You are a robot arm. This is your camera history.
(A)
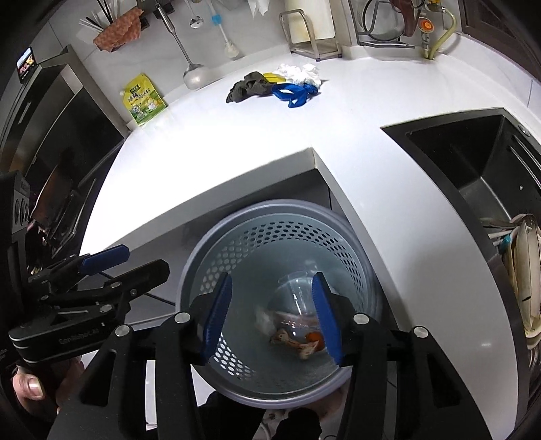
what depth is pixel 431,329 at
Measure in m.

0.104 m

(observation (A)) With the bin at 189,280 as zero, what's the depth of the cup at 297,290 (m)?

0.179 m

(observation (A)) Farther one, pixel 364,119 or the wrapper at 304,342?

the wrapper at 304,342

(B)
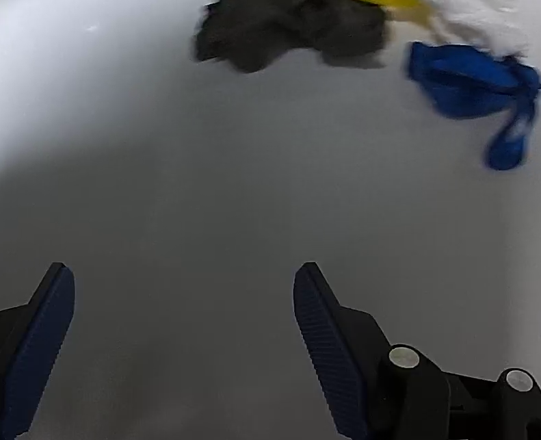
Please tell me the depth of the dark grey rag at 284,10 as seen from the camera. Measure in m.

0.199 m

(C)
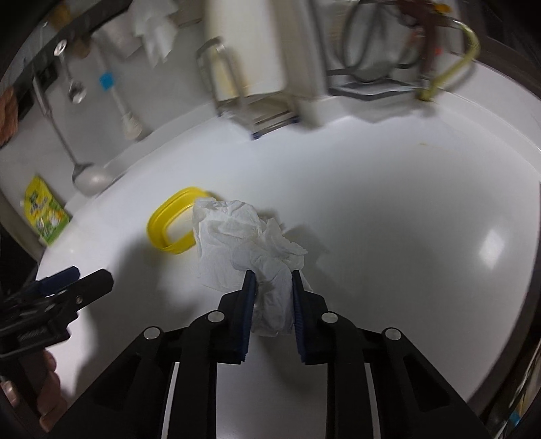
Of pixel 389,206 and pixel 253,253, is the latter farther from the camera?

no

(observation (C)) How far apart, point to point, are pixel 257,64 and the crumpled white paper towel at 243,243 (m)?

0.196 m

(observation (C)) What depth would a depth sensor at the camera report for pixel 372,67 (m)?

0.208 m

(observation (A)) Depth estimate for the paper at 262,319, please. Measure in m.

0.439 m

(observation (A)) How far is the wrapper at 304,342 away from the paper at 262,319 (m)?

0.108 m

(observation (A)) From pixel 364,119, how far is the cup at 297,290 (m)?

0.376 m

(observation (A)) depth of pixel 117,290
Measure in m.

0.097 m

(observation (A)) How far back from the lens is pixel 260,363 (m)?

0.297 m

